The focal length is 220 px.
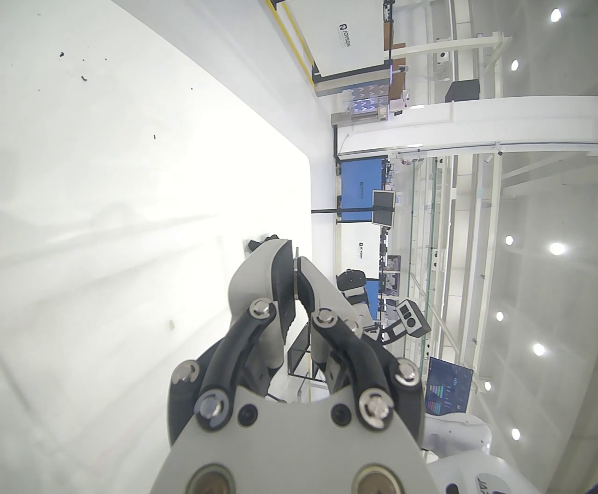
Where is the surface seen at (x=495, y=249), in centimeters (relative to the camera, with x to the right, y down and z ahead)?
(454.6, -19.0, 487.3)

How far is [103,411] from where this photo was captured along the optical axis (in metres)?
0.19

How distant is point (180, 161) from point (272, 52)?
2.54 meters

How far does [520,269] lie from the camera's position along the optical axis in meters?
4.58

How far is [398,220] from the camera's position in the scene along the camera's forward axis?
6.44 metres

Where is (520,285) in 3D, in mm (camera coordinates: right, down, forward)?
(4893, 602, 4566)

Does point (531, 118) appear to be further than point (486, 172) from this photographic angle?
No

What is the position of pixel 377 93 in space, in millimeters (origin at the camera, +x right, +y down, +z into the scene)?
(1316, -2644, 3490)

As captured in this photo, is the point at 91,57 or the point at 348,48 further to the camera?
the point at 348,48

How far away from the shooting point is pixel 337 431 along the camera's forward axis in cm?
6.3

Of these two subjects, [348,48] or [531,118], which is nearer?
[348,48]

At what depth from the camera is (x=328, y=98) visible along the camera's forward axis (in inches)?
159.27

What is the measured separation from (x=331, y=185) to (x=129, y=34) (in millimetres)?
4455

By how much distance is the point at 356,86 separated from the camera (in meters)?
3.12

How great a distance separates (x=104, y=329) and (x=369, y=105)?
4.78m

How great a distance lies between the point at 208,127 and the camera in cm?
31.5

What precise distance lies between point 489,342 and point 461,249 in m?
2.32

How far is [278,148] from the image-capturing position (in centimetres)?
55.1

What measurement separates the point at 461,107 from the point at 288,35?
10.128ft

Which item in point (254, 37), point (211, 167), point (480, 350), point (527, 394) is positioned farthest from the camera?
point (480, 350)

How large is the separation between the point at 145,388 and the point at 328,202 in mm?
4287

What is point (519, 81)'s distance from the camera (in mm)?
3686

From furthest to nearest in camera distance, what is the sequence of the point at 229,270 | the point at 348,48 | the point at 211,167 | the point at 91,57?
the point at 348,48
the point at 229,270
the point at 211,167
the point at 91,57
